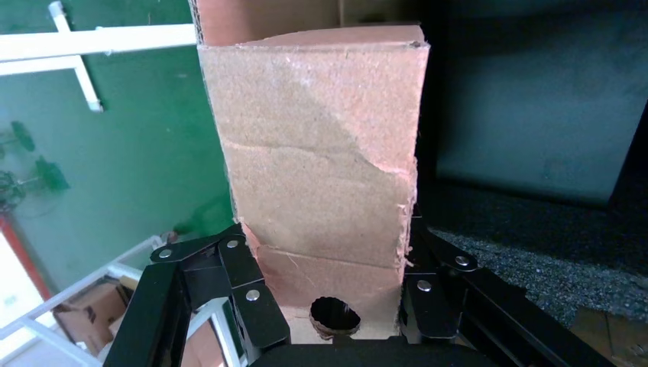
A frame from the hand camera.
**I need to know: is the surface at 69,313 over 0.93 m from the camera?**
yes

